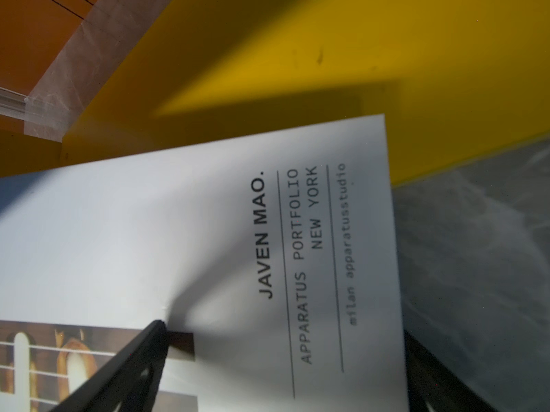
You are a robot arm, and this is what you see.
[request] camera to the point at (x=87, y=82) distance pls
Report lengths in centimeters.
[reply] 31.8 cm
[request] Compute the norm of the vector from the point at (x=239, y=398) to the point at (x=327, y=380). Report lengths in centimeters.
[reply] 3.4 cm
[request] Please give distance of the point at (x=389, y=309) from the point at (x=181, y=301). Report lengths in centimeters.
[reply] 7.6 cm
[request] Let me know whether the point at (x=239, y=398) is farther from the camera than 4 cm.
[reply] yes
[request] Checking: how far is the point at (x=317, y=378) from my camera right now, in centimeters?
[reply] 7.9 cm
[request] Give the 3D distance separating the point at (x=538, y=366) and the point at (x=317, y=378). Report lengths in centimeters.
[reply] 7.6 cm
